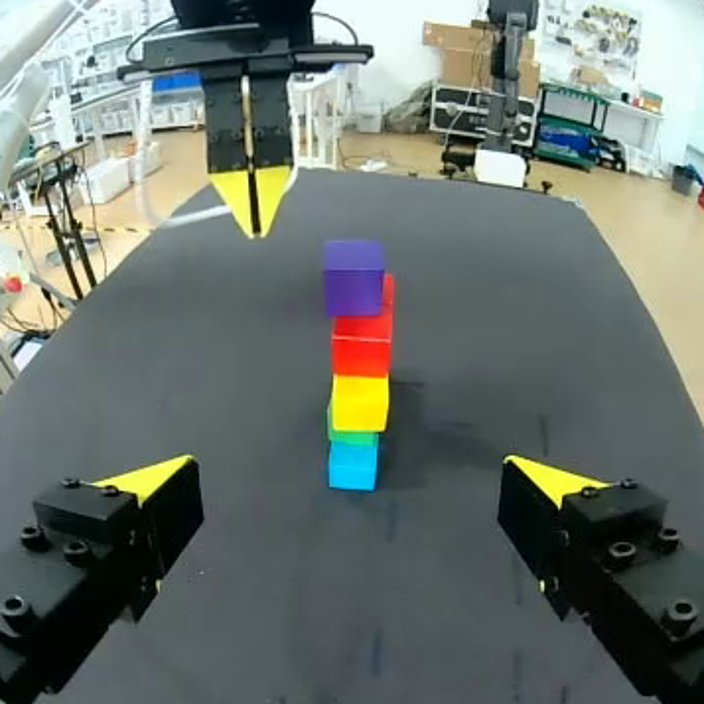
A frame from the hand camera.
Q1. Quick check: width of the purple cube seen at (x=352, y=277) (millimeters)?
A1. Close to 29 millimeters.

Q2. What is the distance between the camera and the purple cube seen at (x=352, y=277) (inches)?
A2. The purple cube seen at (x=352, y=277) sits about 8.1 inches away.

